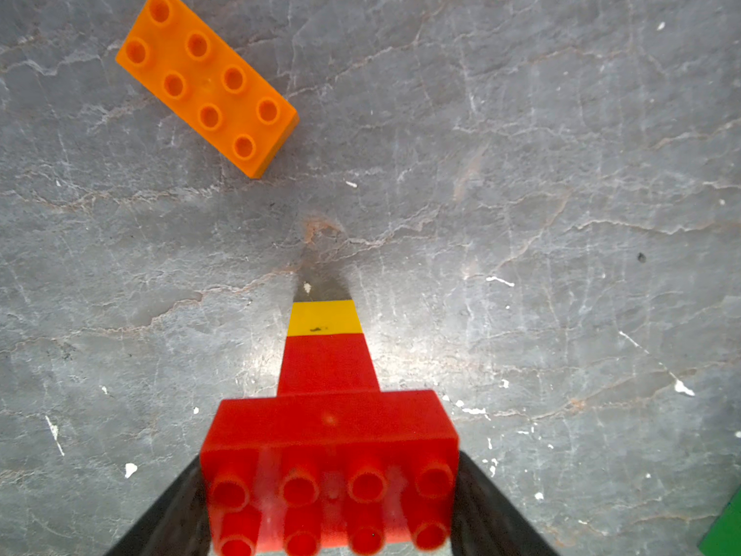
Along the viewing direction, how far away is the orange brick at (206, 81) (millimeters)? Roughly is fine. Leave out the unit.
126
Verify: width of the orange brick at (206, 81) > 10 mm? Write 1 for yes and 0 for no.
1
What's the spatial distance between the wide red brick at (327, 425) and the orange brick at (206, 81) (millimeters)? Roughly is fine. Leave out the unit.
124
